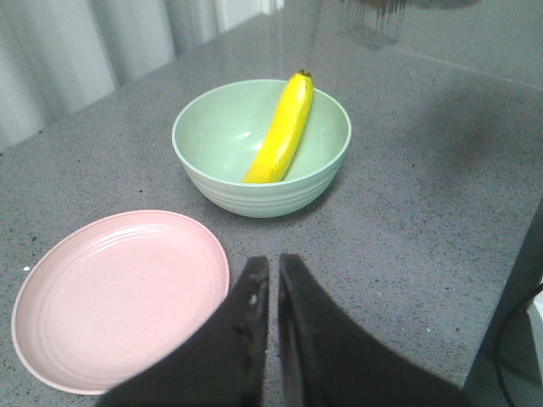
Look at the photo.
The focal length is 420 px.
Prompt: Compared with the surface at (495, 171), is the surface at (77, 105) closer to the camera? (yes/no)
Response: No.

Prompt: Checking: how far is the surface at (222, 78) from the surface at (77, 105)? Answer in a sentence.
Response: The segment joining the surface at (222, 78) and the surface at (77, 105) has a length of 24.3 centimetres.

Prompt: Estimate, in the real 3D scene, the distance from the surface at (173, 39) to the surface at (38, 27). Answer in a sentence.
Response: distance from the surface at (173, 39) to the surface at (38, 27) is roughly 25.8 centimetres

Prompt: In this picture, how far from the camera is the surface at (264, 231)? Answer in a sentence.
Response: The picture puts the surface at (264, 231) at a depth of 47.1 centimetres.

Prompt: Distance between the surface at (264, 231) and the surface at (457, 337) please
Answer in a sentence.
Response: distance from the surface at (264, 231) to the surface at (457, 337) is roughly 21.5 centimetres

